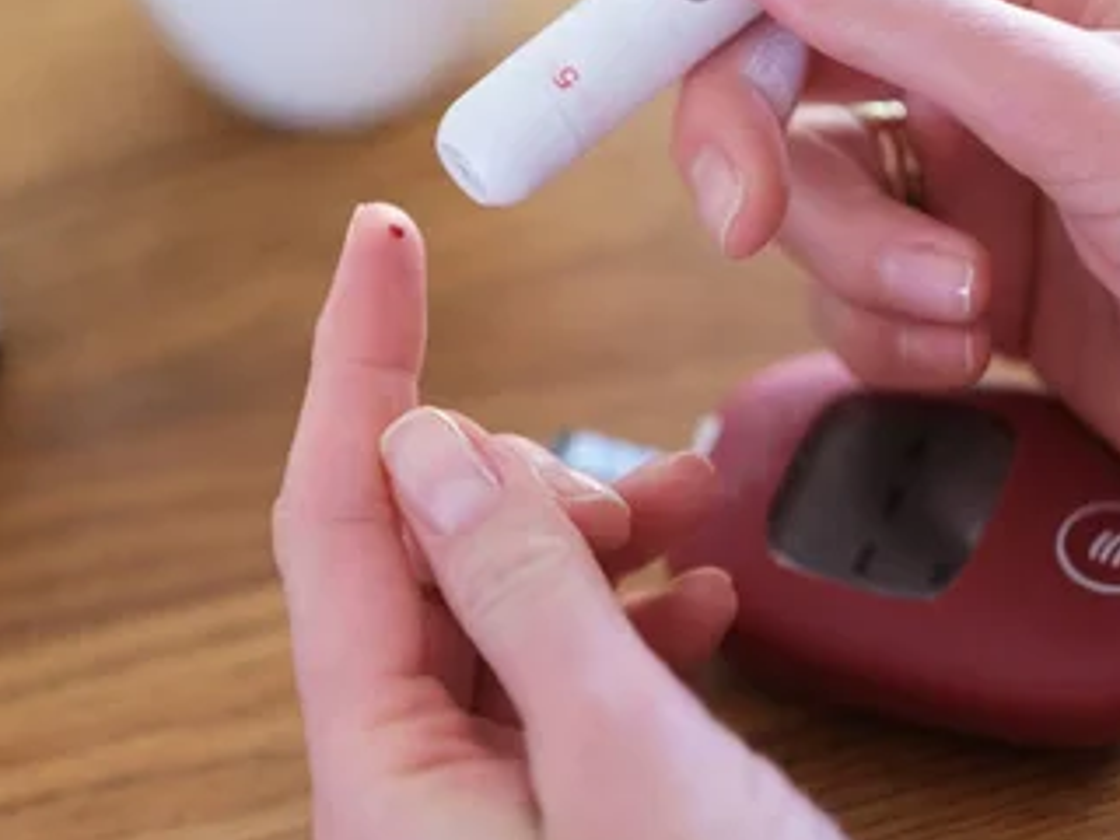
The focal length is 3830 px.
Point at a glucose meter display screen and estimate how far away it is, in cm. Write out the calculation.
Pixel: (890, 495)
Endpoints: (771, 544), (1013, 442)
Size in the image = sqrt((1013 - 771)^2 + (544 - 442)^2) = 263 px
Actual size ≈ 4.1 cm
Distance = focal length * actual size / size in the image = 3830 * 4.1 / 263 = 59.7 cm
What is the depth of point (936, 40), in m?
0.542
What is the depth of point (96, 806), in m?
0.581
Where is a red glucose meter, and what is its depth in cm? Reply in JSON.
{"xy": [960, 558], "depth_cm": 58.4}
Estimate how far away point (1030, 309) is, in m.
0.625
